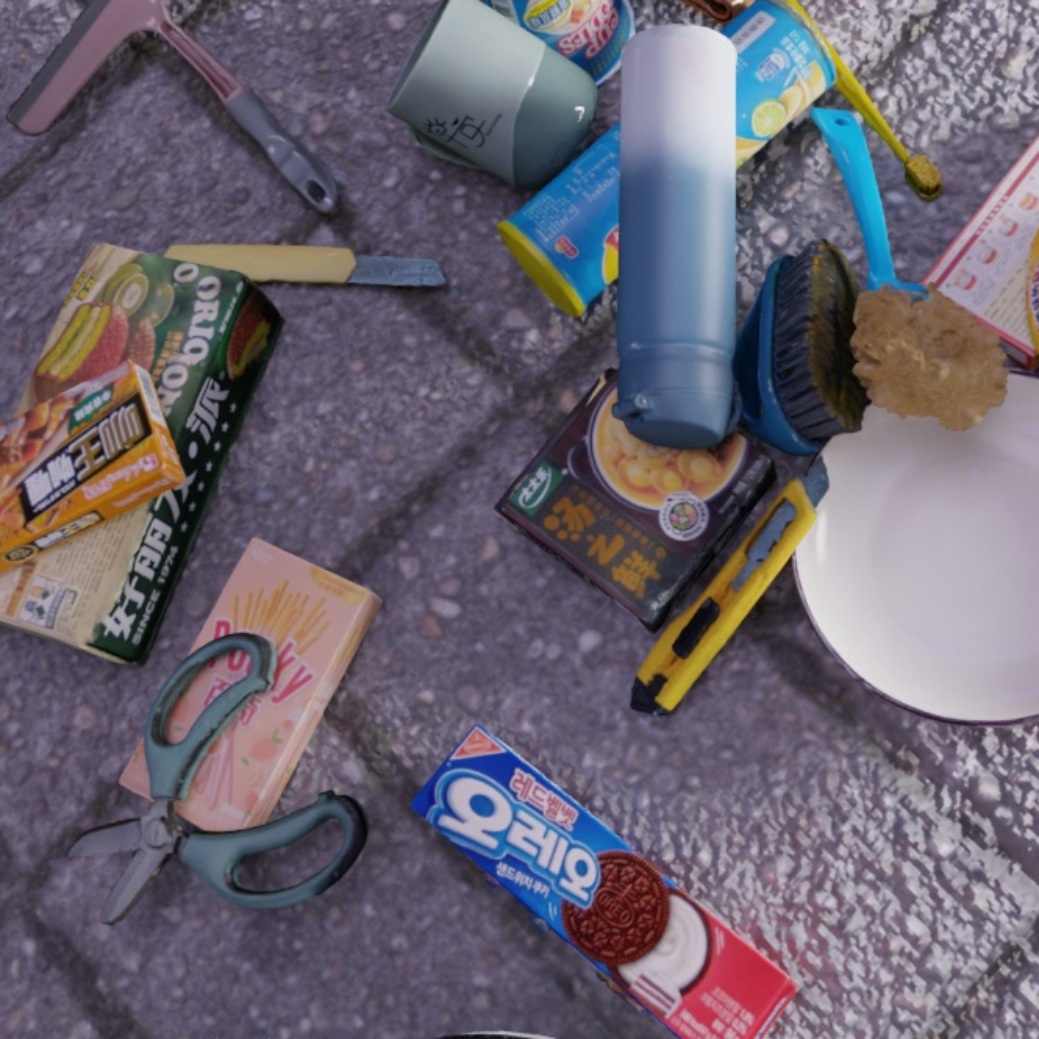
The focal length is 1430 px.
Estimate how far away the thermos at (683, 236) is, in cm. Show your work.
Opposite edges: (675, 25), (675, 447)
Actual size across the line of sight: about 22.5 cm
Apparent size = 447 - 25 = 422 px
Distance from the camera = focal length * actual size / apparent size = 1430 * 22.5 / 422 = 76.2 cm
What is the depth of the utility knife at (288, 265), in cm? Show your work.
Opposite edges: (166, 256), (441, 267)
Actual size across the line of sight: about 17.4 cm
Apparent size = sqrt((441 - 166)^2 + (267 - 256)^2) = 275 px
Distance from the camera = focal length * actual size / apparent size = 1430 * 17.4 / 275 = 90.5 cm
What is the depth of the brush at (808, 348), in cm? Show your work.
Opposite edges: (789, 254), (806, 455)
Actual size across the line of sight: about 11.0 cm
Apparent size = sqrt((806 - 789)^2 + (455 - 254)^2) = 202 px
Distance from the camera = focal length * actual size / apparent size = 1430 * 11.0 / 202 = 77.9 cm
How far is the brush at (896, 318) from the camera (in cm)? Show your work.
Opposite edges: (811, 113), (998, 406)
Actual size across the line of sight: about 18.9 cm
Apparent size = sqrt((998 - 811)^2 + (406 - 113)^2) = 348 px
Distance from the camera = focal length * actual size / apparent size = 1430 * 18.9 / 348 = 77.7 cm
